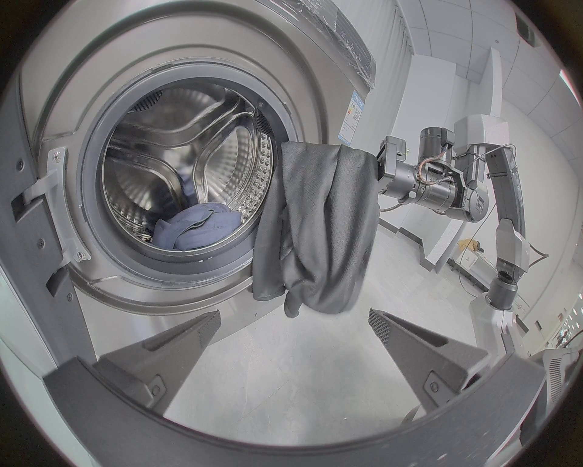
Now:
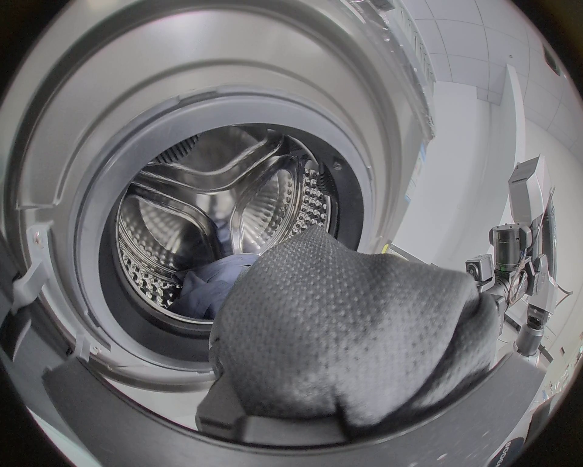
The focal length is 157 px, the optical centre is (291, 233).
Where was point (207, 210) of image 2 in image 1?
[173, 165]
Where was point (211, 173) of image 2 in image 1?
[175, 130]
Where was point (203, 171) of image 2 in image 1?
[169, 129]
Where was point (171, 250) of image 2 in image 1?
[144, 208]
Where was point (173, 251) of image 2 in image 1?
[146, 208]
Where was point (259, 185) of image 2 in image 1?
[219, 140]
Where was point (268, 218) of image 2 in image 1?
[230, 173]
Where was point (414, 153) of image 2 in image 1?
[344, 100]
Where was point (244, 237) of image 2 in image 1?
[209, 191]
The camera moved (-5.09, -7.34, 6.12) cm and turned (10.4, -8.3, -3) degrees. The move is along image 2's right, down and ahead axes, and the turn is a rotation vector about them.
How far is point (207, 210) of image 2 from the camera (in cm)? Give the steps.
Same point in image 1: (173, 165)
Lens distortion: too large to triangulate
Depth ≈ 33.9 cm
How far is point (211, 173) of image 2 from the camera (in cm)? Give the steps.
Same point in image 1: (175, 130)
Lens distortion: too large to triangulate
Depth ≈ 31.1 cm
